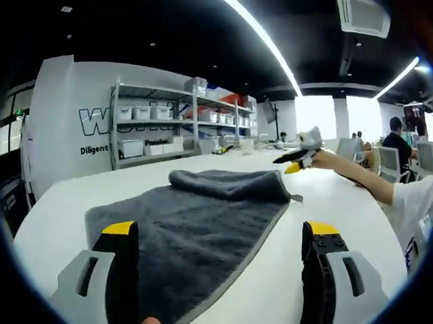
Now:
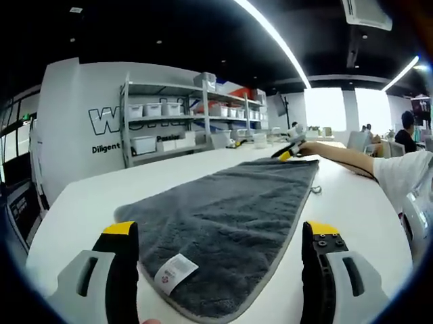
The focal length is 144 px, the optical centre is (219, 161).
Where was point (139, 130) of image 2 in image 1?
[128, 133]
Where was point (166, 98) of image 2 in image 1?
[156, 101]
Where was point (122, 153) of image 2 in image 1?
[109, 156]
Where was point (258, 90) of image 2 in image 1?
[248, 97]
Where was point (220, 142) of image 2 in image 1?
[208, 148]
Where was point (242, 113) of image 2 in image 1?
[231, 119]
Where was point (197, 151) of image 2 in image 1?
[184, 156]
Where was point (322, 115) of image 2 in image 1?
[312, 123]
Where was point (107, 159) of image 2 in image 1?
[95, 161]
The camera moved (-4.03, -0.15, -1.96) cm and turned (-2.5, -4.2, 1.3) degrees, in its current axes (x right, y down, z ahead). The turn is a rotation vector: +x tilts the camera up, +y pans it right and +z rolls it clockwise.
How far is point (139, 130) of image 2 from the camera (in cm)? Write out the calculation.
In image 1: (128, 133)
Lens distortion: too large to triangulate
Depth by eye ≈ 230.4 cm
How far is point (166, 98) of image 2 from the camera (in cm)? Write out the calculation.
In image 1: (156, 101)
Lens distortion: too large to triangulate
Depth by eye ≈ 264.9 cm
